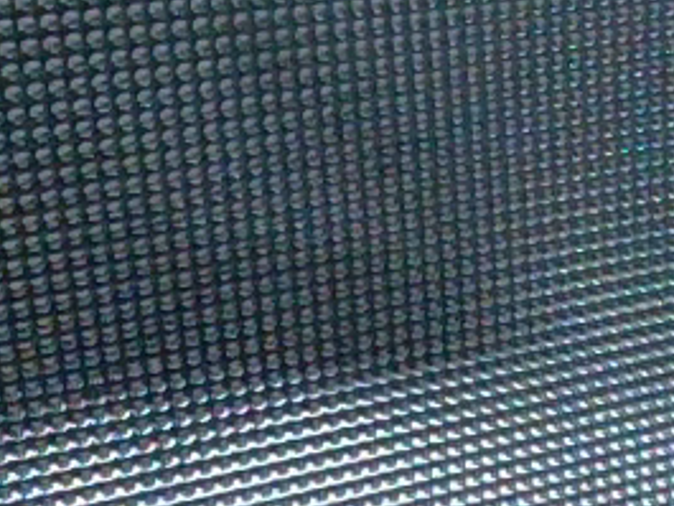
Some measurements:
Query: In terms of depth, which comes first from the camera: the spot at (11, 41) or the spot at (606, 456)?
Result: the spot at (11, 41)
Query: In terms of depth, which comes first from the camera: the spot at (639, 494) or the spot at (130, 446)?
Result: the spot at (130, 446)
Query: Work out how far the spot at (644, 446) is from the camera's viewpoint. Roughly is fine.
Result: 5in
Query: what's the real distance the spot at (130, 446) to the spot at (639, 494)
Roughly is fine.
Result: 3in
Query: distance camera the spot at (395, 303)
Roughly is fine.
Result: 5in
